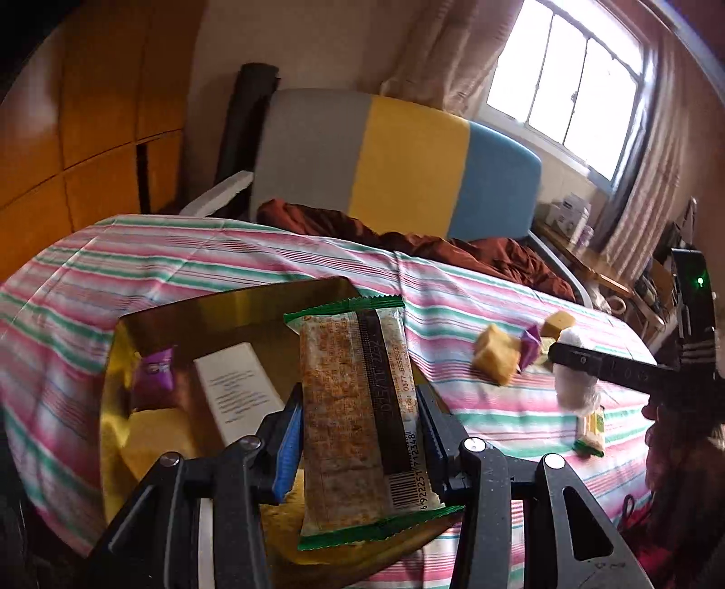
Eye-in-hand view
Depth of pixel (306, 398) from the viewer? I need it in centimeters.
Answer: 10.4
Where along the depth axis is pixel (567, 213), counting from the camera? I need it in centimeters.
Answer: 106.8
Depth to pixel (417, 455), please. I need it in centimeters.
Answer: 9.0
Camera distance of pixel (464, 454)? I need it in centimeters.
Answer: 7.1
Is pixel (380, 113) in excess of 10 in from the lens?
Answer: yes
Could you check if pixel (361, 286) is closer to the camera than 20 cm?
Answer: no
